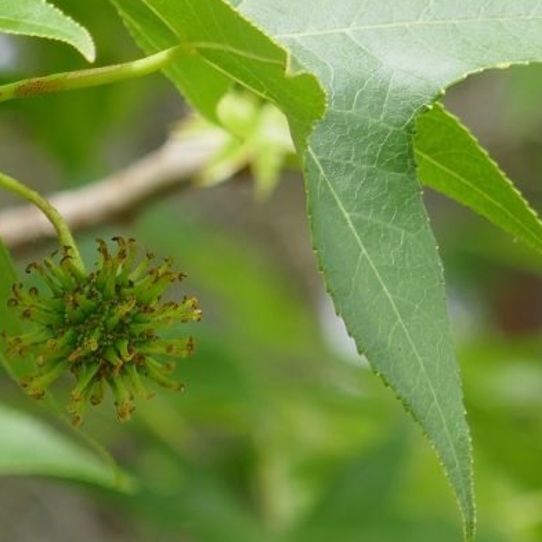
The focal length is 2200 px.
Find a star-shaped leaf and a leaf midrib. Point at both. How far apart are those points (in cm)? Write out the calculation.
Star-shaped leaf: pixel (197, 29), depth ≈ 28.1 cm
Leaf midrib: pixel (391, 303), depth ≈ 26.7 cm
Gap across the image ≈ 4.1 cm
Depth gap = 28.1 - 26.7 = 1.4 cm
Straight-line distance = √(gap across the image² + depth gap²) = √(4.1² + 1.4²) = 4.3 cm
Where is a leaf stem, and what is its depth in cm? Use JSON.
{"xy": [15, 93], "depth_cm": 28.2}
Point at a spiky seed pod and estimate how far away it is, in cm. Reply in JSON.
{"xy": [101, 326], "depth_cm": 30.0}
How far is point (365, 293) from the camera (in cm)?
26.7
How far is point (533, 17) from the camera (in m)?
0.281
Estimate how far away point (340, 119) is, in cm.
28.0
